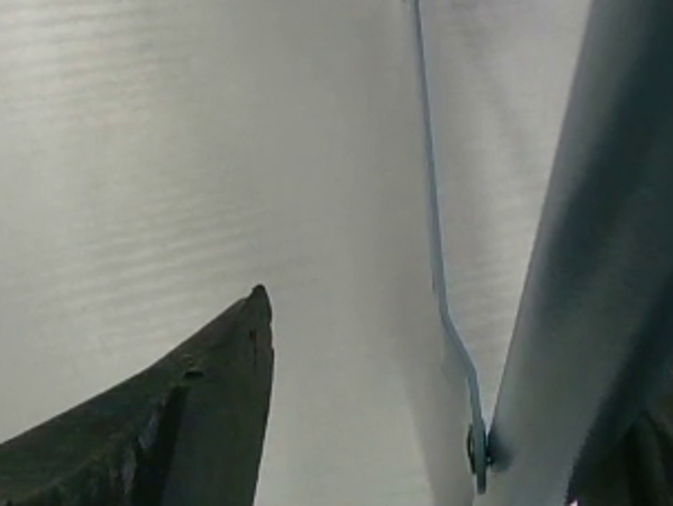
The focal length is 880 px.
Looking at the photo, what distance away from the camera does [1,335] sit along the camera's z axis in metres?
0.254

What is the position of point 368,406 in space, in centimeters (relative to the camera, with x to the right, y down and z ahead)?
(0.9, 4.2, 24.7)

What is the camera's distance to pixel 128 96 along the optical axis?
0.816ft

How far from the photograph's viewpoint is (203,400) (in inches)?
4.43

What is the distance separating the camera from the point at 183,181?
248 mm

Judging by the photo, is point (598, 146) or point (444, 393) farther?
point (444, 393)

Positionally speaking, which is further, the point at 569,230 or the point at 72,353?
the point at 72,353

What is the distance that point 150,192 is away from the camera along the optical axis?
0.249 metres

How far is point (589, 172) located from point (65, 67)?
217 mm

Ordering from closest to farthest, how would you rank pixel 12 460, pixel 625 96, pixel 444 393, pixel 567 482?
pixel 625 96 → pixel 12 460 → pixel 567 482 → pixel 444 393

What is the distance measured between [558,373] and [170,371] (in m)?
0.053

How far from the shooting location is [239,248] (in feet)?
0.813

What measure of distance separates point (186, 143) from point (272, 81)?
30mm

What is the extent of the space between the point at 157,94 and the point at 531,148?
10.5cm

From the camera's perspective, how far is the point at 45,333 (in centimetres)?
25.3

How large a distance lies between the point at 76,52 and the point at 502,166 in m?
0.122

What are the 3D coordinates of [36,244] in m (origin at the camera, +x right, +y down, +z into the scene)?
(-0.082, -0.003, 0.252)

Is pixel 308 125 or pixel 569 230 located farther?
pixel 308 125

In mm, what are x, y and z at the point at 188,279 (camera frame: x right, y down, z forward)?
(-40, 7, 249)

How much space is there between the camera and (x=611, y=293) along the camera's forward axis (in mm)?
67

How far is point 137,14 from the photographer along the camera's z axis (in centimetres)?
24.8

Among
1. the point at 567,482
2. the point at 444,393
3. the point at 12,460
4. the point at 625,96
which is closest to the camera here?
the point at 625,96

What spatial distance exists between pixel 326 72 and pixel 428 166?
39 millimetres
